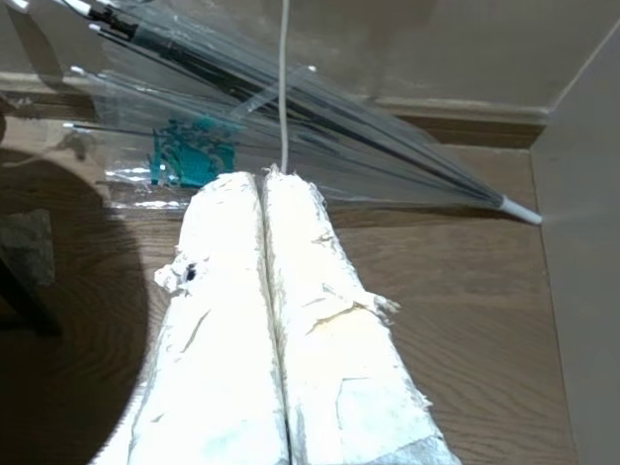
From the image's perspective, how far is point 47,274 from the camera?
740 millimetres

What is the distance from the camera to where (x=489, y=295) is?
2.561ft

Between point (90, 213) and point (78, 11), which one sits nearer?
point (78, 11)

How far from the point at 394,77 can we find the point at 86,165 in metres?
0.402

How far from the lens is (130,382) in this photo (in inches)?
28.22

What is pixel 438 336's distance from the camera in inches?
29.70

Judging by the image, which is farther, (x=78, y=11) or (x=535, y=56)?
(x=535, y=56)

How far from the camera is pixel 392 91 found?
32.39 inches

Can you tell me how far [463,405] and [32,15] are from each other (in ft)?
2.132

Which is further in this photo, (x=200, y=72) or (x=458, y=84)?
(x=458, y=84)

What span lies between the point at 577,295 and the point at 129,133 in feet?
1.767

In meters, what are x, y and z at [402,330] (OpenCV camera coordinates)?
(0.102, 0.113, 0.752)

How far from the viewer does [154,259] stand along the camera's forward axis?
30.20 inches

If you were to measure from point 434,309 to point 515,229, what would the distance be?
146mm

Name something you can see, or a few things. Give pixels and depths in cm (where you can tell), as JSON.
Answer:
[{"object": "white cable", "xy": [285, 21]}, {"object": "wooden floor", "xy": [458, 337], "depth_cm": 75.7}, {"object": "clear folded umbrella", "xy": [260, 110]}]

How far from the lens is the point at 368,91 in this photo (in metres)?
0.823

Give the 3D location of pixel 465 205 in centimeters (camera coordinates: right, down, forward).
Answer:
(18.9, -3.4, 83.5)

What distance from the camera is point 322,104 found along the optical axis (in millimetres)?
725
